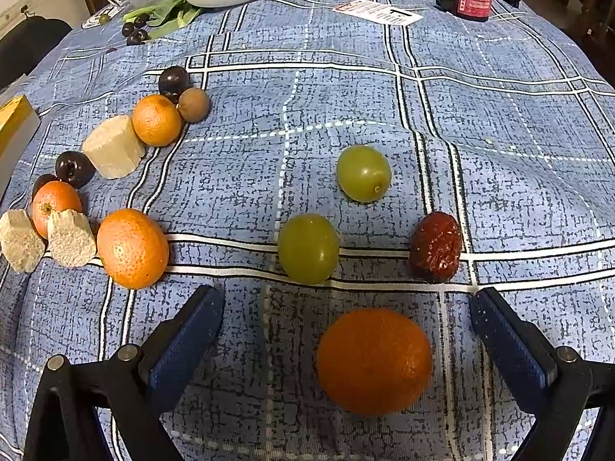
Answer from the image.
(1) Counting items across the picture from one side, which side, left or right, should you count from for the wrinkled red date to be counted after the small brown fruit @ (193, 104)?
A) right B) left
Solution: B) left
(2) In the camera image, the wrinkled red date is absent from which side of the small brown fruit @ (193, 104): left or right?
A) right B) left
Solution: B) left
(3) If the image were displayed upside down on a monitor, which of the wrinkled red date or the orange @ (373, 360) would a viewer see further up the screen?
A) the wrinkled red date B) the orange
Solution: B) the orange
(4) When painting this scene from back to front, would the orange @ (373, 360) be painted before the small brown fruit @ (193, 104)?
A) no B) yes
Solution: A) no
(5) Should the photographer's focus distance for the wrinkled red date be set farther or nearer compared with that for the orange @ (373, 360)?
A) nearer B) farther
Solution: B) farther
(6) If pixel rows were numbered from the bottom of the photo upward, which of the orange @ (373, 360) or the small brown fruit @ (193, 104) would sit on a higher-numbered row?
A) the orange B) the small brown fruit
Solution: B) the small brown fruit
